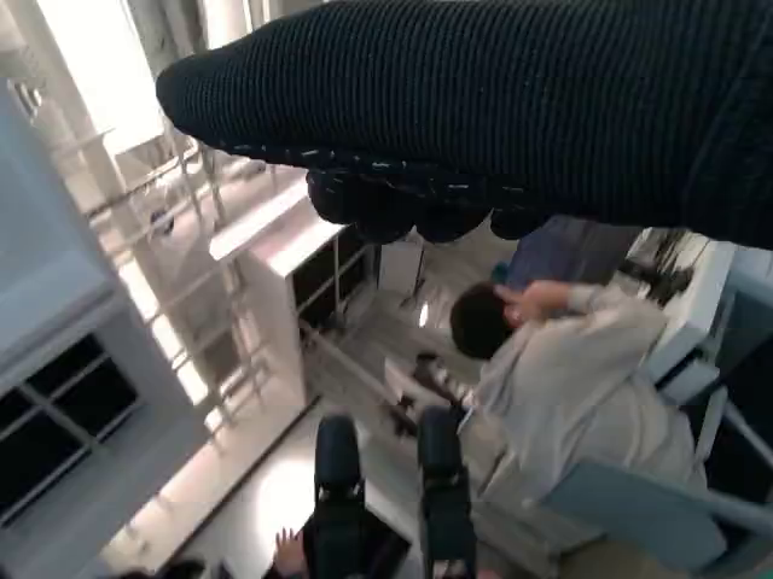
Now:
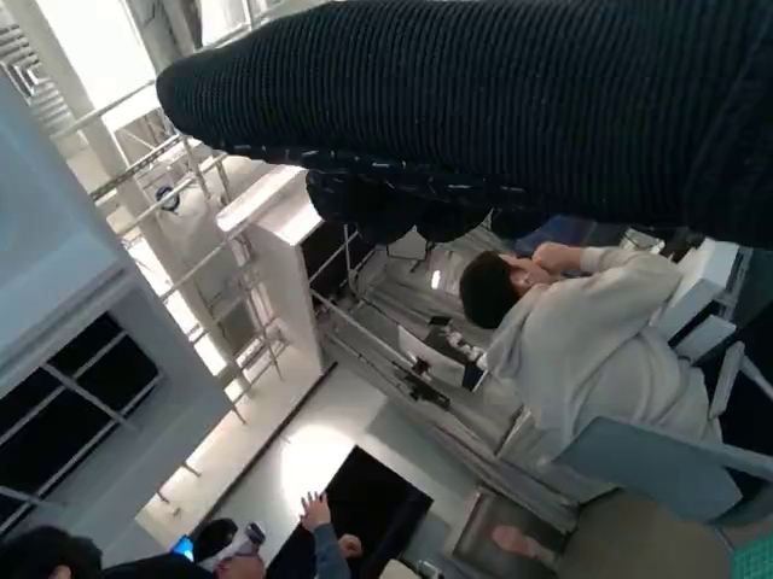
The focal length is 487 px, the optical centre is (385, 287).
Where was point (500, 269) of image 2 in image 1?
[491, 306]
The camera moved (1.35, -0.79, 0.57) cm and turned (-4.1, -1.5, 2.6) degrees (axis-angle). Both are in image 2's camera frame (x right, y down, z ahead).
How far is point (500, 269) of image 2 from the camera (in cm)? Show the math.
In image 1: (491, 306)
Lens distortion: small
With the camera's turn undone = (491, 306) rotated by (4.1, 1.5, -2.6) degrees = (504, 266)
Shift in x = 504 − 500 = 4 px, too small to triangulate
Depth ≈ 130.3 cm
